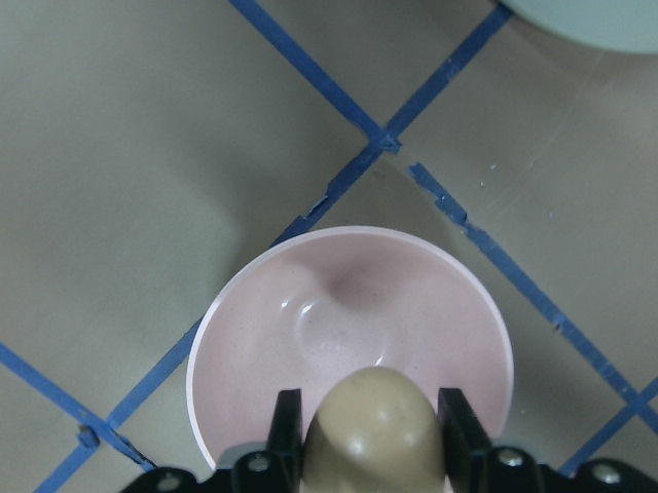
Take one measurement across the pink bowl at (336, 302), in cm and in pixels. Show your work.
Physical size ~ 14.3 cm
Edge pixels: (189, 357), (503, 321)
Apparent size = sqrt((503 - 189)**2 + (357 - 321)**2) = 316 px
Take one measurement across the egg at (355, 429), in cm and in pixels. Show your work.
Physical size ~ 4.0 cm
Edge pixels: (308, 429), (440, 429)
Apparent size = 440 - 308 = 132 px
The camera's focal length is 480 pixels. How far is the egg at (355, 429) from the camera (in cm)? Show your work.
Distance = focal length * physical size / apparent size = 480 * 4.0 / 132 = 14.5 cm
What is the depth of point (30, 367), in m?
0.274
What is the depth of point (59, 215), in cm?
26.1
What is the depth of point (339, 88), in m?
0.261
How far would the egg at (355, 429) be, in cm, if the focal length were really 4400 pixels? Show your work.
Distance = focal length * physical size / apparent size = 4400 * 4.0 / 132 = 133.3 cm
